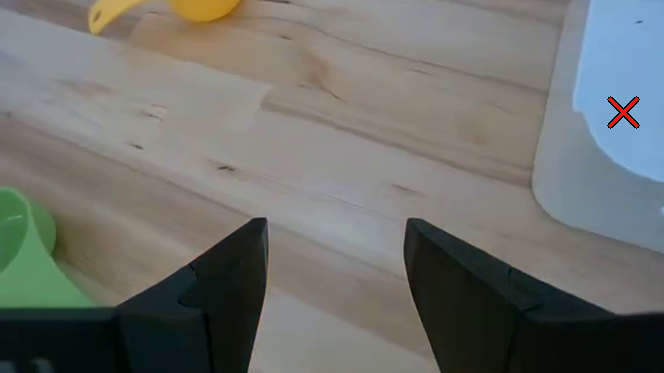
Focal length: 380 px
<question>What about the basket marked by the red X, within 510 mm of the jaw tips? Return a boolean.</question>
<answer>True</answer>
